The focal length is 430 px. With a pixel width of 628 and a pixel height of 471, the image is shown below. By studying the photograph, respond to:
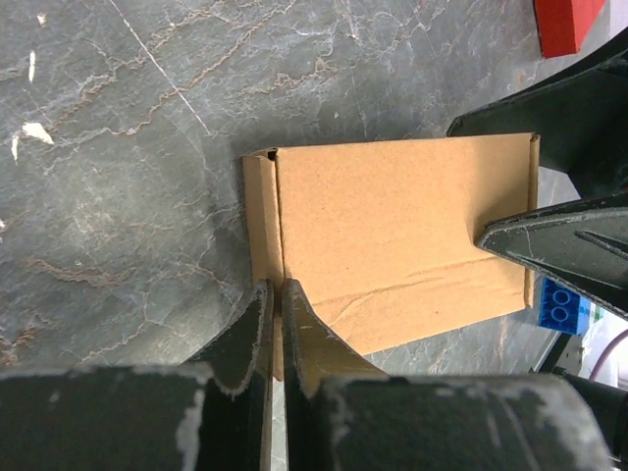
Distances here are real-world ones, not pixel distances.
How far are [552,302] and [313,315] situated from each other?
1.268 feet

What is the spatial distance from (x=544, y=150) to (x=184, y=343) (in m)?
0.22

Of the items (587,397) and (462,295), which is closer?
(462,295)

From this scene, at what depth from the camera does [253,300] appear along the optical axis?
11.9 centimetres

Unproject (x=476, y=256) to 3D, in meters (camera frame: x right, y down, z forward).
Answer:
(0.070, 0.009, 0.190)

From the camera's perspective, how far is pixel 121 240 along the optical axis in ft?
0.43

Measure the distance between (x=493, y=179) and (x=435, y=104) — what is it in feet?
0.27

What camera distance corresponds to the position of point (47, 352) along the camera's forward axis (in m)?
0.12

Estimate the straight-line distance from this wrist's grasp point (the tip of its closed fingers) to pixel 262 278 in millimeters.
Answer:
11

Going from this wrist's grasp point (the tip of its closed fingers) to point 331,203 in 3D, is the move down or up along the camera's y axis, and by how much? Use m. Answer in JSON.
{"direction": "up", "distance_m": 0.030}

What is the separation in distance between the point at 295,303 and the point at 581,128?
0.691 feet

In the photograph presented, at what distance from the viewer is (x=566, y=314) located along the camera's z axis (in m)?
0.41

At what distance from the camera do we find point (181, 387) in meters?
0.03

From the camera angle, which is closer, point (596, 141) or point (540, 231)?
point (540, 231)

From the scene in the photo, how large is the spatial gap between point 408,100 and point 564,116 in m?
0.09

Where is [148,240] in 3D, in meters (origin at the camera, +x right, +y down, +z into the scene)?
(-0.055, 0.002, 0.136)

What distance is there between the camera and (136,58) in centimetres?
12.8

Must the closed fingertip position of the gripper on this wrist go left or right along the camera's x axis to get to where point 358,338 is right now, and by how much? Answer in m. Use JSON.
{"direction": "right", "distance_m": 0.030}

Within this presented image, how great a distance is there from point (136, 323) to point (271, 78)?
0.340ft

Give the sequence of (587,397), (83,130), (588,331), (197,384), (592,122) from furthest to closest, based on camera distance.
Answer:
(588,331), (587,397), (592,122), (83,130), (197,384)

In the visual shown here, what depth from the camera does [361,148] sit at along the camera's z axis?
15.6 centimetres

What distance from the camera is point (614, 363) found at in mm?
662

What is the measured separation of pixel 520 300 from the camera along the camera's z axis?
209 millimetres

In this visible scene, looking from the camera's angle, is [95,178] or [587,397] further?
[587,397]

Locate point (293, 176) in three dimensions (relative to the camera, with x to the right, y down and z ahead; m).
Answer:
(-0.007, -0.020, 0.144)

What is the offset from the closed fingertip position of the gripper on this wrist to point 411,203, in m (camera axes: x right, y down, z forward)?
(0.051, -0.031, 0.020)

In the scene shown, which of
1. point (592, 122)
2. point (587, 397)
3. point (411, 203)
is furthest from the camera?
point (587, 397)
